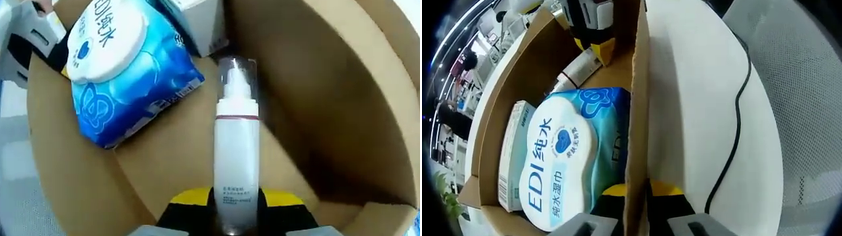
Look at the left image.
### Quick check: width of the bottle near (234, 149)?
2.8 cm or so.

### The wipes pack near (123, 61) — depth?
Close to 7.6 cm.

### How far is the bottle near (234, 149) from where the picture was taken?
The bottle near (234, 149) sits about 10.0 cm away.

